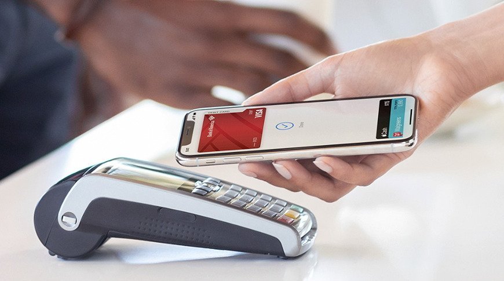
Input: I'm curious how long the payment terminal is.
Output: around 16 centimetres
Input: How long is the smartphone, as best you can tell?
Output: around 15 centimetres
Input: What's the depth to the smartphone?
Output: around 62 centimetres
